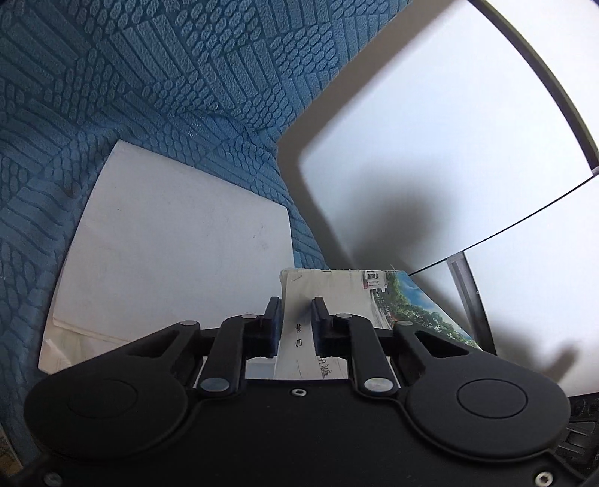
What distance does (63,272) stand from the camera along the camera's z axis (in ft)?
0.45

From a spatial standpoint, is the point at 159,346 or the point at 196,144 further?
the point at 196,144

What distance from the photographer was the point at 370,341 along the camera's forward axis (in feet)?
0.28

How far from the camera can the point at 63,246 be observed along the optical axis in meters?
0.15

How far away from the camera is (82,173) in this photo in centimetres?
17.7

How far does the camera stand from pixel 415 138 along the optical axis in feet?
1.09

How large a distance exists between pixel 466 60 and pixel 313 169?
294mm

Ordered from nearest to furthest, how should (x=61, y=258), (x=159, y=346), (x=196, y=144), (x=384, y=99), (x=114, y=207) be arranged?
(x=159, y=346)
(x=61, y=258)
(x=114, y=207)
(x=196, y=144)
(x=384, y=99)

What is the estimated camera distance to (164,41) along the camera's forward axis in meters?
0.16

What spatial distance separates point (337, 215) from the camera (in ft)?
1.43

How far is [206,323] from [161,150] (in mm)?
168

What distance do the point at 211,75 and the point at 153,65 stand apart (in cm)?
5.8

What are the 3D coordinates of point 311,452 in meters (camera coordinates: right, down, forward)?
(0.003, 0.040, 0.041)

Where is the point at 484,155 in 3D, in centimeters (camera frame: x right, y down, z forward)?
(23.0, -10.1, 27.9)

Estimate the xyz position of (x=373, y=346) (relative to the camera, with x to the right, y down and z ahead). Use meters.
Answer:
(0.024, 0.034, 0.080)

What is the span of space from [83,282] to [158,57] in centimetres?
18.3

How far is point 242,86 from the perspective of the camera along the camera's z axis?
0.25 metres

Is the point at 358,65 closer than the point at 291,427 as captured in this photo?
No

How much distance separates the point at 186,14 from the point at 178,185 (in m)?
0.15

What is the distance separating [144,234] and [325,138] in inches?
12.43

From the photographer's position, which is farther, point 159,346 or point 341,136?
point 341,136

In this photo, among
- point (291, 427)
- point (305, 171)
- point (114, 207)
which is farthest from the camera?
point (305, 171)

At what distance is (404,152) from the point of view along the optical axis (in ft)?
1.13
